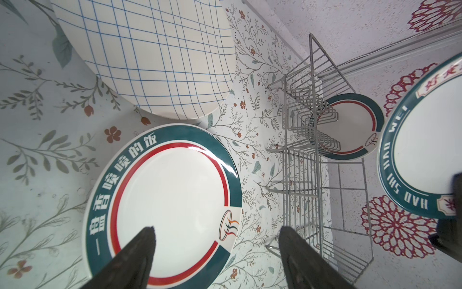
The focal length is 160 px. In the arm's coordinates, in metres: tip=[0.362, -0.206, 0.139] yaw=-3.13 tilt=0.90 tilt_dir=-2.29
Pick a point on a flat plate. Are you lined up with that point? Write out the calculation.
Flat plate: pixel (164, 200)
Going straight down, the gripper lands at: (151, 202)
Error right in the picture: about 0.017 m
Error up in the picture: about 0.000 m
Picture right, in the arm's axes = (cos(yaw), sin(yaw)) = (cos(-3.13), sin(-3.13)) = (-1.000, -0.012)
Picture up, in the arm's axes = (-sin(yaw), cos(yaw)) = (0.012, -1.000)
Move = error right * picture right + error up * picture up = 0.017 * (-1.000, -0.012) + 0.000 * (0.012, -1.000) = (-0.017, 0.000) m
New position = tip + move = (0.362, -0.206) + (-0.017, 0.000) = (0.345, -0.206) m
Length of the move = sqrt((-0.017)^2 + 0.000^2) = 0.017 m
Lined up (within 0.02 m)? 0.017 < 0.02, so yes
